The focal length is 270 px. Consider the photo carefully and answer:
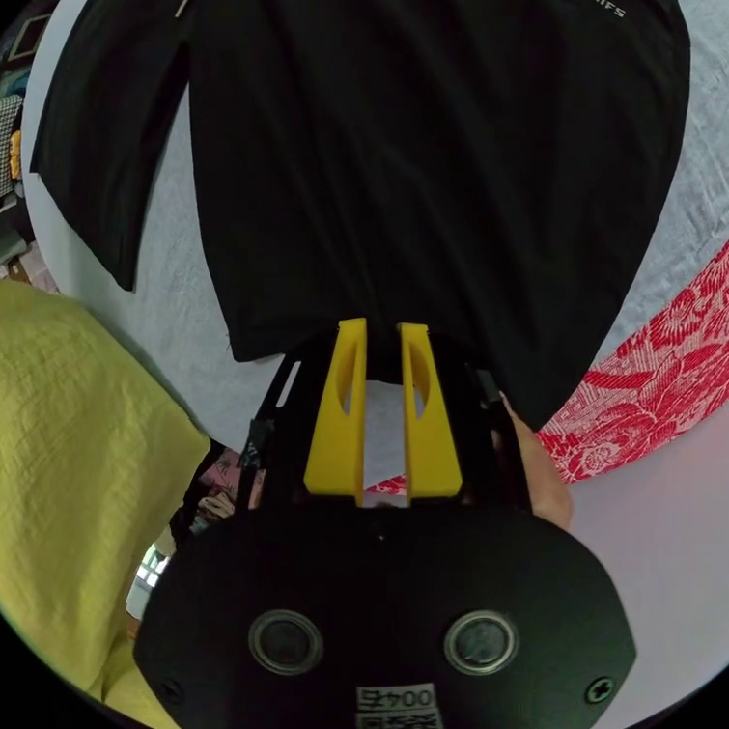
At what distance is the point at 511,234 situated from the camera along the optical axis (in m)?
0.180

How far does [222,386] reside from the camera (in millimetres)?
398

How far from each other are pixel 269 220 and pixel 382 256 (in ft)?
0.353

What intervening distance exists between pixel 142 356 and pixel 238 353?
254 mm

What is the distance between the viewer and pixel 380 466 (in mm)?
512

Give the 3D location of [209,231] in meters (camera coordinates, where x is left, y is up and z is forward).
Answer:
(0.157, 0.126, 0.223)

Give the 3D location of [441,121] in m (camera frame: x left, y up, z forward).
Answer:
(-0.052, 0.168, 0.135)

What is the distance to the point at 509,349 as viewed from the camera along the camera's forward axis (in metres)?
0.243

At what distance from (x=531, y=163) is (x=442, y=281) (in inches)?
4.87

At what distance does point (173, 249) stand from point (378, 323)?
0.805ft

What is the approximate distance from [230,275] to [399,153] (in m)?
0.200

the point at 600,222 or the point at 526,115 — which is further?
the point at 600,222

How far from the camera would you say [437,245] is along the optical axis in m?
0.201

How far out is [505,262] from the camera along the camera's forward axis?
0.647 ft

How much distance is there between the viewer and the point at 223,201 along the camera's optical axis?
0.202 meters

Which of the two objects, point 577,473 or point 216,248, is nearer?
point 216,248

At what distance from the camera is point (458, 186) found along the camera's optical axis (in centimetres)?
16.7

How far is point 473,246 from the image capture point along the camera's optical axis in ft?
0.646

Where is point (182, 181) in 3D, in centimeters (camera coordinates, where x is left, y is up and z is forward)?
(18.6, 17.3, 19.4)

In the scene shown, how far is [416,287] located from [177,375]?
0.416 meters

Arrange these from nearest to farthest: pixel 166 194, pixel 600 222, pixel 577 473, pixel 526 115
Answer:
pixel 526 115 < pixel 600 222 < pixel 166 194 < pixel 577 473

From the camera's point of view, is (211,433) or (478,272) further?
(211,433)

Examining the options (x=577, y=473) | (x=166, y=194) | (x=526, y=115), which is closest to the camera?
(x=526, y=115)
